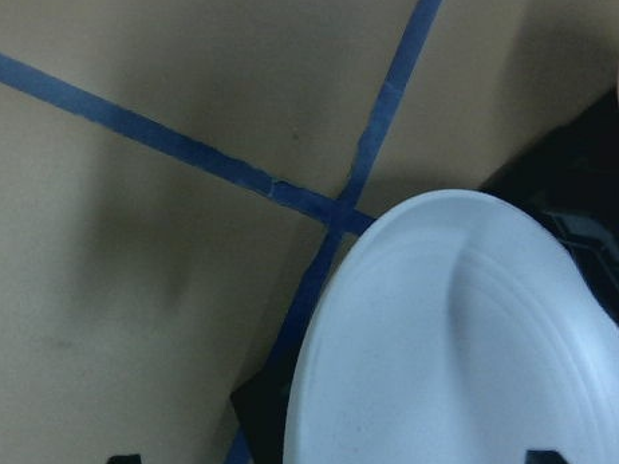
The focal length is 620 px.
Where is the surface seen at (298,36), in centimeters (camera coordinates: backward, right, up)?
(-25.0, -0.5, 7.8)

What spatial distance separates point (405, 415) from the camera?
0.233 m

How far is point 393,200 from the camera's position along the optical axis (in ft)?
0.873

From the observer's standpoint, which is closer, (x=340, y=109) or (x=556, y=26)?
(x=340, y=109)

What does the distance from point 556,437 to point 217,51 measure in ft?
0.698

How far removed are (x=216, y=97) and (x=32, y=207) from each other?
0.081m

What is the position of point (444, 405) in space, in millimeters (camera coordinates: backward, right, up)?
(-246, 53, -68)

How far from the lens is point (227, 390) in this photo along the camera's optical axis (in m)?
0.254

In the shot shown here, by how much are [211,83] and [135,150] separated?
39 mm

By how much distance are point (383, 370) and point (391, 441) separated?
0.027 m

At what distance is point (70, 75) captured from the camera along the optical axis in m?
0.229

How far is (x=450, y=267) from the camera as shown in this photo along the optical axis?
0.790 feet

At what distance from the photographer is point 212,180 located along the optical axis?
246 mm

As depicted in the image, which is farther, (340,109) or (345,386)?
(340,109)

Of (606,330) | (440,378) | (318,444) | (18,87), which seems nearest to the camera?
(318,444)

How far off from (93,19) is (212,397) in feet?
0.507

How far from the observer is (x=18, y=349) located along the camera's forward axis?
232mm

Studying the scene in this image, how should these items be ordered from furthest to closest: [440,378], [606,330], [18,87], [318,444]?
[606,330] > [440,378] > [18,87] > [318,444]

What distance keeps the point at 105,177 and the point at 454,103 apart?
14.8cm

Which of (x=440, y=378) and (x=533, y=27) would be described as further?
(x=533, y=27)

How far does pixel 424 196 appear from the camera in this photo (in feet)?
0.687

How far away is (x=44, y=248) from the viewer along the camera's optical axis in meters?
0.232

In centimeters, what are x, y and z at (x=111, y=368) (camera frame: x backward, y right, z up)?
(-24.1, -7.8, -5.4)
